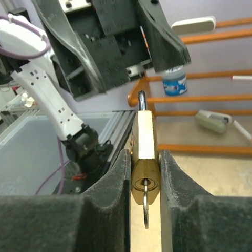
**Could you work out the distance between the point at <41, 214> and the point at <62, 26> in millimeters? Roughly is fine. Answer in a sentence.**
The real-world distance between the point at <41, 214> and the point at <62, 26> is approximately 191 mm.

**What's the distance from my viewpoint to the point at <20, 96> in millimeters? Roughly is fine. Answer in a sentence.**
The distance from the camera to the point at <20, 96> is 1460 mm.

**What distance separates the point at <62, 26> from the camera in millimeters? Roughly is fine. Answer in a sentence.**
The camera's distance to the point at <62, 26> comes out to 195 mm.

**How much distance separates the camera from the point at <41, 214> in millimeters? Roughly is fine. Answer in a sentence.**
The camera sees the point at <41, 214> at a depth of 34 mm.

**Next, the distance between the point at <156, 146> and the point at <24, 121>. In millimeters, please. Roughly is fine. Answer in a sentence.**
distance from the point at <156, 146> to the point at <24, 121> is roughly 1065 mm

